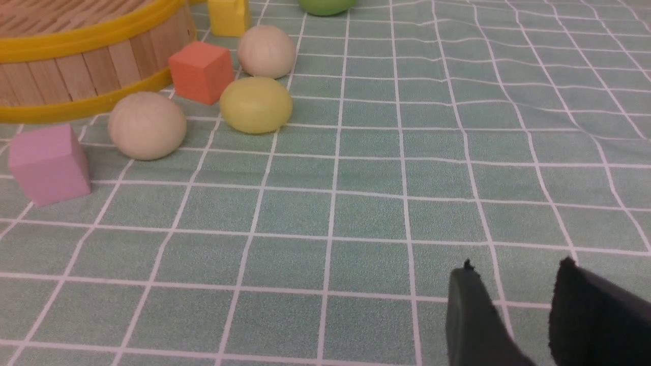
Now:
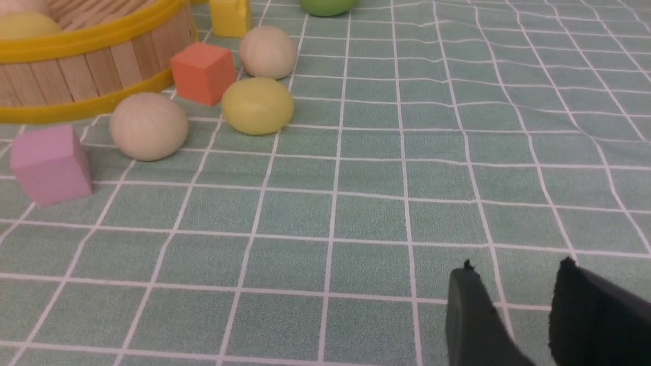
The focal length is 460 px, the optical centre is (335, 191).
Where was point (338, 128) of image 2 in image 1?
[337, 127]
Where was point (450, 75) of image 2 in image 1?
[449, 74]
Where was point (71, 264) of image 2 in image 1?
[69, 263]
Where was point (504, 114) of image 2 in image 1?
[503, 113]
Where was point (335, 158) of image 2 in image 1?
[334, 157]
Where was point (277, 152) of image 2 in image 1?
[276, 151]
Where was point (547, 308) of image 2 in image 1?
[547, 306]
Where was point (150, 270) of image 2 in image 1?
[148, 268]
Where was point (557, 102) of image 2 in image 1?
[556, 101]
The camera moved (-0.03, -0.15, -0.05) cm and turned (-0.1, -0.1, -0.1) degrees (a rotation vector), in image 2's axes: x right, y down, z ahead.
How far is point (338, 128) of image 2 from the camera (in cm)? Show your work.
Same point in image 1: (337, 127)
Lens distortion: small
Corrected for the turn = (337, 127) rotated by (0.1, 0.1, 0.1) degrees = (338, 126)
Parallax in y = 126 - 128 = -2 px, too small to triangulate
Estimated depth ≈ 36.1 cm
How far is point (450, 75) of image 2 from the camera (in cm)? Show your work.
Same point in image 1: (449, 74)
Lens distortion: small
Corrected for the turn = (449, 74) rotated by (0.1, 0.1, 0.1) degrees = (450, 73)
Parallax in y = 73 - 75 = -2 px, too small to triangulate
Estimated depth ≈ 40.2 cm
